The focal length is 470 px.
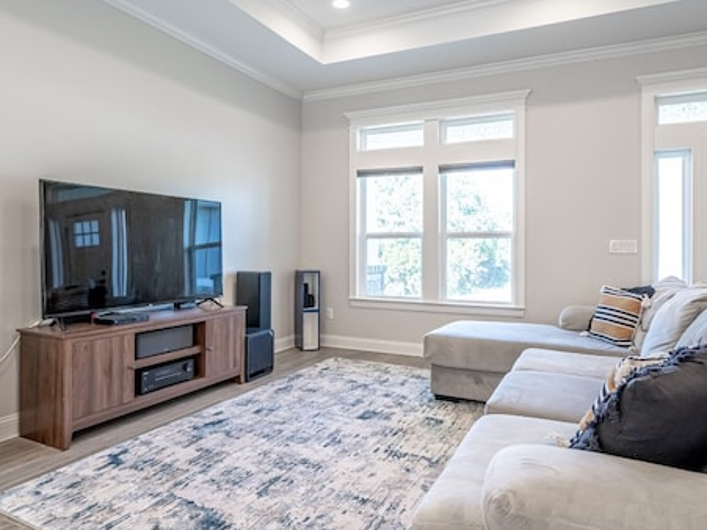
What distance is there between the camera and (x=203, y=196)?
14.1 ft

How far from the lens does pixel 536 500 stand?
1.03 m

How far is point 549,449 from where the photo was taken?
1.24 meters

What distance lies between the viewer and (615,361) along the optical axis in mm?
2866

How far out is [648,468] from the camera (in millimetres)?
1107

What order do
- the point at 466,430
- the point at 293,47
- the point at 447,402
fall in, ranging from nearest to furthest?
the point at 466,430
the point at 447,402
the point at 293,47

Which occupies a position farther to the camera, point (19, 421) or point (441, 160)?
point (441, 160)

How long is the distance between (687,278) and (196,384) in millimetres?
4173

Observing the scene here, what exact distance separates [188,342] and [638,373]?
3.15m

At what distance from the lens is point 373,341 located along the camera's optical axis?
17.2 ft

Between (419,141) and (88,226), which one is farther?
(419,141)

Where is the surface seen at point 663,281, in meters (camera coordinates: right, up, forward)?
(2.48, -0.13, 3.62)

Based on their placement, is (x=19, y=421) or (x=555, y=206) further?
(x=555, y=206)

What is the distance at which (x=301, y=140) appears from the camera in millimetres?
5608

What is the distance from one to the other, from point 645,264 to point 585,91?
1.67 m

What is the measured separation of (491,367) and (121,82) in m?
3.45

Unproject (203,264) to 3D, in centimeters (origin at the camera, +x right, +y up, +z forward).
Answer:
(-125, 1, 398)

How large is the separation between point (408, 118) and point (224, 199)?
2101mm

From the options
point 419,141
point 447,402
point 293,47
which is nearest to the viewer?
point 447,402

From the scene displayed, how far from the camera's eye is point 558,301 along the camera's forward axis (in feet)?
14.3

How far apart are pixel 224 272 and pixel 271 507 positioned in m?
2.80

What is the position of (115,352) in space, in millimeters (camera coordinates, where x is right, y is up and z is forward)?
(-1498, -549, 3038)

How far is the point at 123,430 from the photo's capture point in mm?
3040
